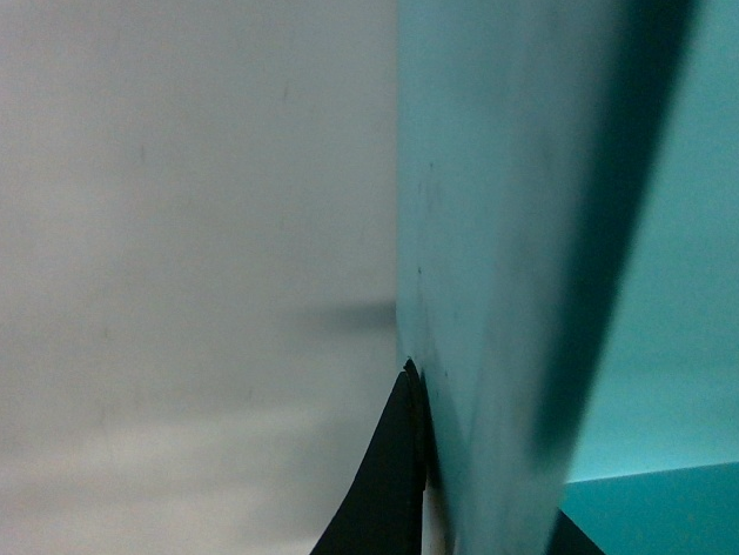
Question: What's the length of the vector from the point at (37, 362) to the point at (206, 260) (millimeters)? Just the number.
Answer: 61

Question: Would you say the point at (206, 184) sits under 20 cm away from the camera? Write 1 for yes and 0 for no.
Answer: 1

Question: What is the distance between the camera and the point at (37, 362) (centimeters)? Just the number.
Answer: 13.0

